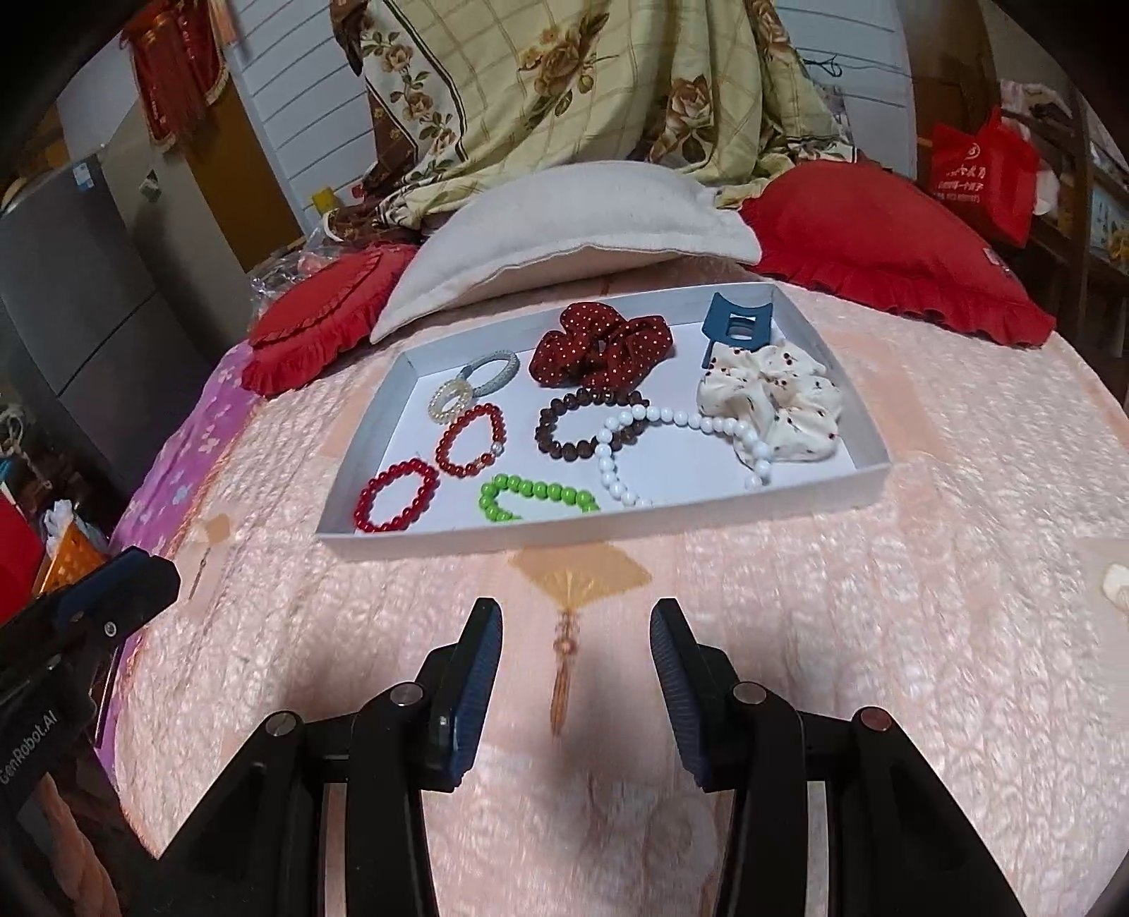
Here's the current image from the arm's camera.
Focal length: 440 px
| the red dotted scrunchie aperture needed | 3.7 inches |
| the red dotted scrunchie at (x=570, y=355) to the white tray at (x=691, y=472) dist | 4.6 inches |
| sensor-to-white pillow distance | 13.9 inches |
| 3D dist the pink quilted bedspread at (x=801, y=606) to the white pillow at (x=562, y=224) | 14.8 inches |
